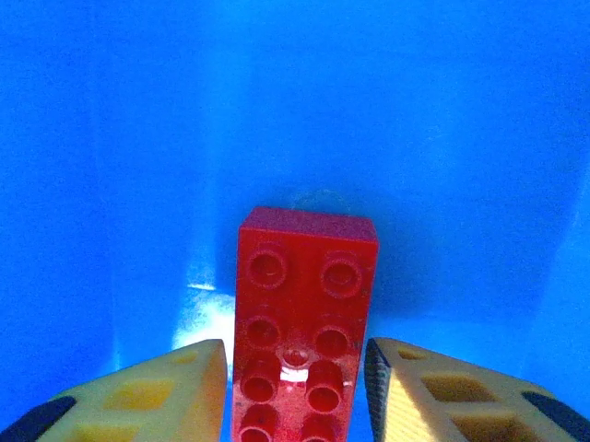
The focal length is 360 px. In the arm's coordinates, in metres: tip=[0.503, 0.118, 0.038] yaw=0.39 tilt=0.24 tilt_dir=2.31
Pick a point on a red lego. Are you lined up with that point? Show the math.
Red lego: pixel (306, 264)
Spot straight below the gripper: (296, 358)
Offset right in the image ≈ 0.003 m
Offset up in the image ≈ 0.029 m
Image right, in the arm's axes = (cos(yaw), sin(yaw)) = (cos(0.39), sin(0.39)) = (0.925, 0.380)
Image up, in the arm's axes = (-sin(yaw), cos(yaw)) = (-0.380, 0.925)
Move = offset right × image right + offset up × image up = 0.003 × (0.925, 0.380) + 0.029 × (-0.380, 0.925) = (-0.008, 0.028) m
Goal = tip + move = (0.503, 0.118) + (-0.008, 0.028) = (0.495, 0.146) m
Length of the move = √((-0.008)² + 0.028²) = 0.029 m
Lined up (within 0.02 m)? 0.029 ≥ 0.02, so no
